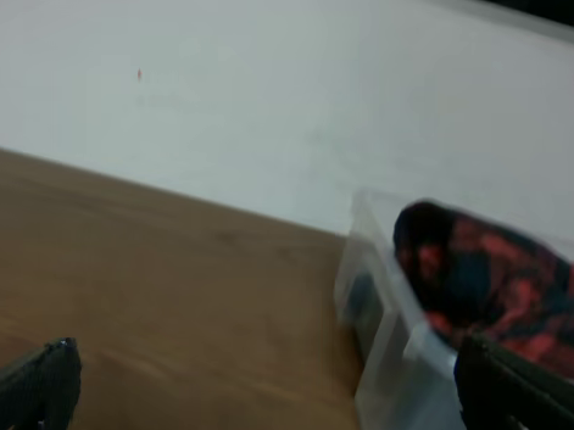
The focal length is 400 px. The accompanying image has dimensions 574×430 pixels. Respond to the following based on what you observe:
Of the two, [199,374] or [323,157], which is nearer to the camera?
[199,374]

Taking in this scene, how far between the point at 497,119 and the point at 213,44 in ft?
1.38

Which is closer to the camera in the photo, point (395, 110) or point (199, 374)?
point (199, 374)

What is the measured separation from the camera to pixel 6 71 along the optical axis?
0.55 meters

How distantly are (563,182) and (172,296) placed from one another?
0.61 meters

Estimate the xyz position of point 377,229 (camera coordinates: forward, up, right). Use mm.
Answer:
(376, -14, 83)

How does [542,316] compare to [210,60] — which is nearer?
[542,316]

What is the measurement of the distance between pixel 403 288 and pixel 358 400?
0.402 ft

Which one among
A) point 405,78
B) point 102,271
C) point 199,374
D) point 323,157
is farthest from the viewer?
point 323,157

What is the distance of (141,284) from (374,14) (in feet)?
1.48

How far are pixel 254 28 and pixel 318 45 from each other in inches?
3.59

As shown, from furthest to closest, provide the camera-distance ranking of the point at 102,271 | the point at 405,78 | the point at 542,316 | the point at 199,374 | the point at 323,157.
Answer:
the point at 323,157
the point at 405,78
the point at 102,271
the point at 199,374
the point at 542,316

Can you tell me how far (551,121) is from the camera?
0.59 meters

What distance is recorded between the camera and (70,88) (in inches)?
22.28

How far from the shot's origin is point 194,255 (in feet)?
1.62

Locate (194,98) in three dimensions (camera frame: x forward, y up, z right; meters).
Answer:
(0.575, 0.172, -0.137)

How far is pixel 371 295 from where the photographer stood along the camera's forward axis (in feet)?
1.30

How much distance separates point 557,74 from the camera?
56.8 centimetres

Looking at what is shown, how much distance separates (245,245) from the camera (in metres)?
0.55

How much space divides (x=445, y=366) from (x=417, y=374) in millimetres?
28

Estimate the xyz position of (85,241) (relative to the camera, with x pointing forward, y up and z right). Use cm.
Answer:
(45.3, -3.2, -23.9)

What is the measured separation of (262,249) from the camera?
1.821ft

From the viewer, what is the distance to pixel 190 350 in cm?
35.9
